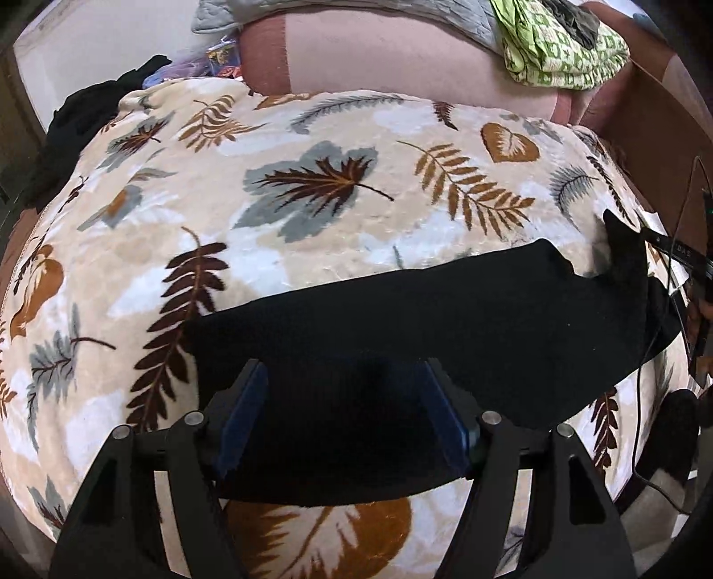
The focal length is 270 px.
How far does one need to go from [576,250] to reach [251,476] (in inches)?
15.12

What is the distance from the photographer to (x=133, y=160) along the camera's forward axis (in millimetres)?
290

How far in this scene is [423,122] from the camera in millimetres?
338

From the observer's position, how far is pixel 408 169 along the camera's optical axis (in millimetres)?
278

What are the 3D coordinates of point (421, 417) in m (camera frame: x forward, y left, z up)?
(0.145, -0.047, -0.075)

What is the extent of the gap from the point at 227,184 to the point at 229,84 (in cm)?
29.8

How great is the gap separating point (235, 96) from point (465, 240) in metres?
0.442

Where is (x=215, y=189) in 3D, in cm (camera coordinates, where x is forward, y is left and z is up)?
(25.2, 13.3, 10.7)

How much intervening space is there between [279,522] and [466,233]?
27.8 cm

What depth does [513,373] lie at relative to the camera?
15.6 centimetres

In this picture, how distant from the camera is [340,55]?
0.362 meters

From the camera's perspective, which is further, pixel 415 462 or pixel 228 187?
pixel 228 187

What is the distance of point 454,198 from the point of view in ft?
0.855

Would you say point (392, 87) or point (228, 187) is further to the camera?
point (392, 87)

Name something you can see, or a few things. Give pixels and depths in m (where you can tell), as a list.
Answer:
- leaf-patterned blanket (312, 187): 0.253 m
- pink pillow (401, 54)
- pants (624, 250)
- green patterned cloth (566, 45)
- dark garment (89, 116)

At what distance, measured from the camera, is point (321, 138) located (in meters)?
0.296

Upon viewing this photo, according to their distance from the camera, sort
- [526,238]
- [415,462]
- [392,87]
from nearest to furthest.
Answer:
[415,462] < [526,238] < [392,87]

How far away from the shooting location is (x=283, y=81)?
15.51 inches
